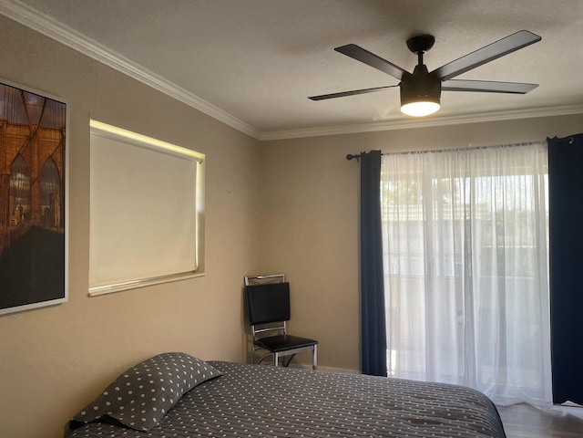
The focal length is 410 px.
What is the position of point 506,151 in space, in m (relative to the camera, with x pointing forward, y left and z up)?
(3.57, -1.89, 0.59)

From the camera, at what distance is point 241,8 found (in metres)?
1.92

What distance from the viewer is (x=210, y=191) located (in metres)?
3.46

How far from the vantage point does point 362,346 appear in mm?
3957

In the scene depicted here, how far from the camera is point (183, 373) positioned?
2.47 meters

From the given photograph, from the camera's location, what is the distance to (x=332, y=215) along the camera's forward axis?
4172mm

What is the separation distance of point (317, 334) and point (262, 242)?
44.1 inches

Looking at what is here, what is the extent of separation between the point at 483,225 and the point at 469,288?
0.57 metres

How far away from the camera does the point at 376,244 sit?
3.90 m

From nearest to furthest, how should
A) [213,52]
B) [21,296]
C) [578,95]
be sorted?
[21,296], [213,52], [578,95]

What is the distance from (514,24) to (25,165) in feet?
8.29

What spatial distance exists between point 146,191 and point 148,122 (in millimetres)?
464

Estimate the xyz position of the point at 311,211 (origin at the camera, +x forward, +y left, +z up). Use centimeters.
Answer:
(424, -21, 8)

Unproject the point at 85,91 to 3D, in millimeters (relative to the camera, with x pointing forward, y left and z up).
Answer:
(2270, 1151, 709)

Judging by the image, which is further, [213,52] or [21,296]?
[213,52]

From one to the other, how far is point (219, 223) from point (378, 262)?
155cm

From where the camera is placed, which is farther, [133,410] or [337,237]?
[337,237]

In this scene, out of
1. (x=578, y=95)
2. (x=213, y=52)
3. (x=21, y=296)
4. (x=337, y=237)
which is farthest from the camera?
(x=337, y=237)

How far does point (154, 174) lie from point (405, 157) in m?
2.30

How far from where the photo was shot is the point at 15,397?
1875 millimetres

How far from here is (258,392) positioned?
8.12 ft

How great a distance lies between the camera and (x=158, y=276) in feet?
9.57

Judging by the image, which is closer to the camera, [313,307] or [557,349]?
[557,349]
